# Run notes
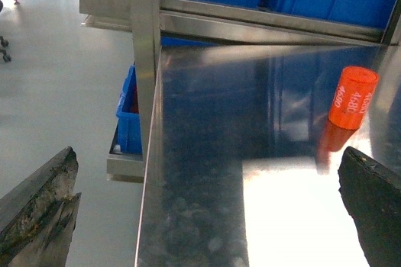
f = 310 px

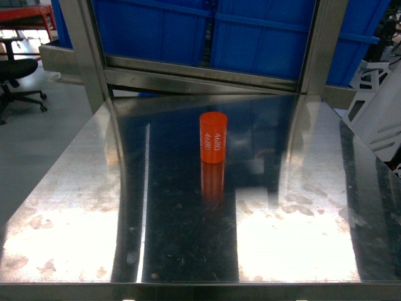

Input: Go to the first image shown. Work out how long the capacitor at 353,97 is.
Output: 3.7 in.
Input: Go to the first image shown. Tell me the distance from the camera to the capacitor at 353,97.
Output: 16.9 in.
